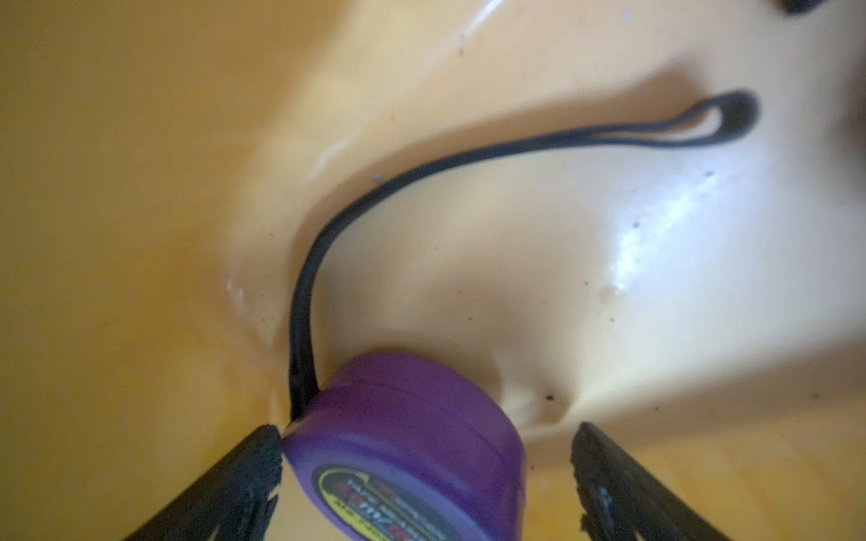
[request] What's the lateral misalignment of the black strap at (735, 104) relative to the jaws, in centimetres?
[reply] right 5.4
